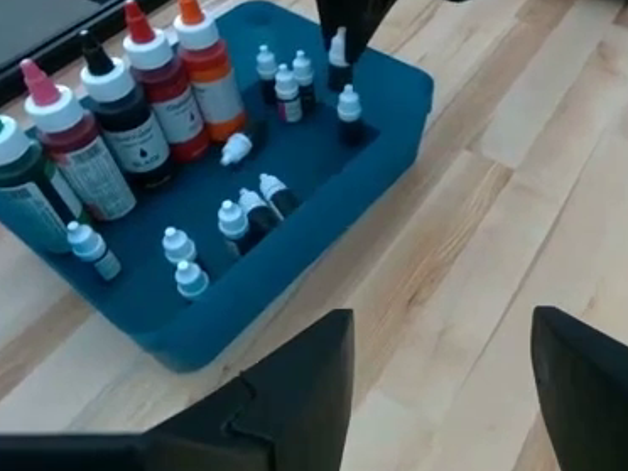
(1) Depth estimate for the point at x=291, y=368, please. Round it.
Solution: 8 cm
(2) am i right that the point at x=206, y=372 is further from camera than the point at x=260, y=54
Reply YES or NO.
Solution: NO
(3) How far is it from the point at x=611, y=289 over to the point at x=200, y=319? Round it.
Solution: 25 cm
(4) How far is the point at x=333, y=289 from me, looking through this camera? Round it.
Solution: 36 cm
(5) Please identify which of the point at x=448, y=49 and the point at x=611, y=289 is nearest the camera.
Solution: the point at x=611, y=289
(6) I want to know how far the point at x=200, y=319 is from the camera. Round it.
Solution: 30 cm
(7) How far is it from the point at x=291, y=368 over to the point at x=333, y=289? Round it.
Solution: 28 cm
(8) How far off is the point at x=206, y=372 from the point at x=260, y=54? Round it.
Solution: 25 cm
